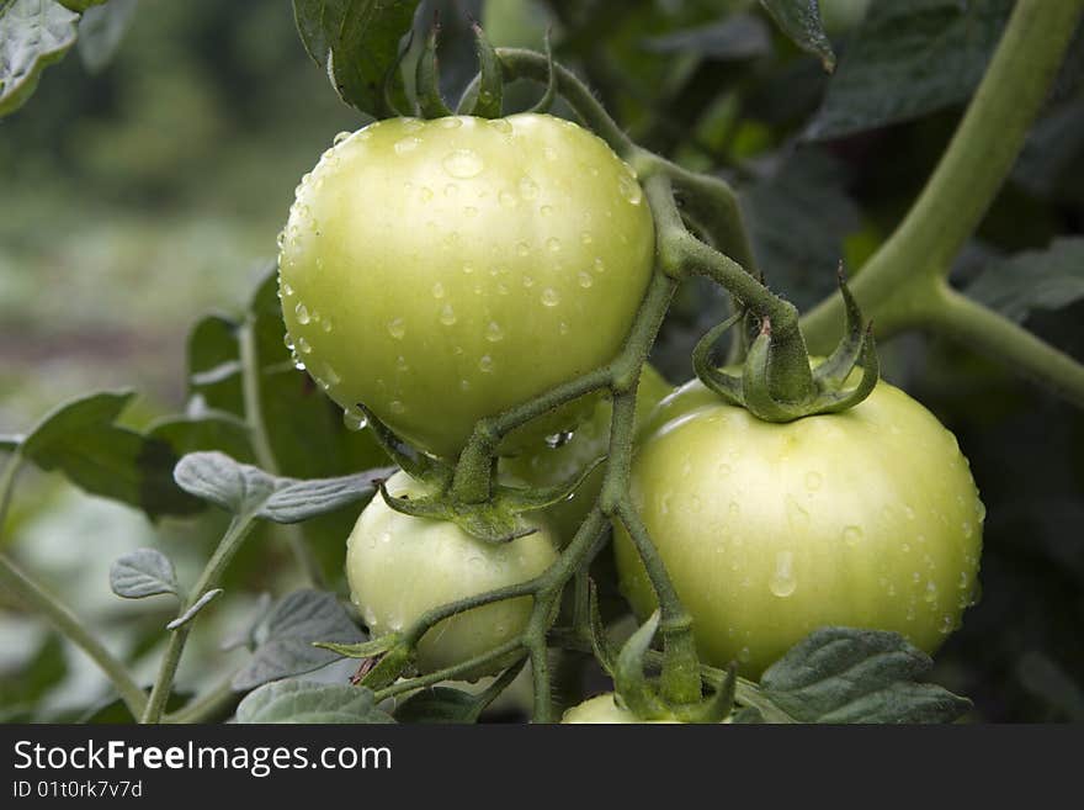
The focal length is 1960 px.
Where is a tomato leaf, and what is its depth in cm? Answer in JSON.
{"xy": [855, 682], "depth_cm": 36.1}
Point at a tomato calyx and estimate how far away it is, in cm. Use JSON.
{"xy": [461, 512], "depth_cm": 37.4}
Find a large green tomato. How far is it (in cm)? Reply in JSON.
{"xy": [463, 269], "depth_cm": 36.5}
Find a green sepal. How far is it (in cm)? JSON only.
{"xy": [636, 676], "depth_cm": 34.6}
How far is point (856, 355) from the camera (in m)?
0.395
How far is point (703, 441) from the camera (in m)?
0.388
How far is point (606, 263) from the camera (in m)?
0.373
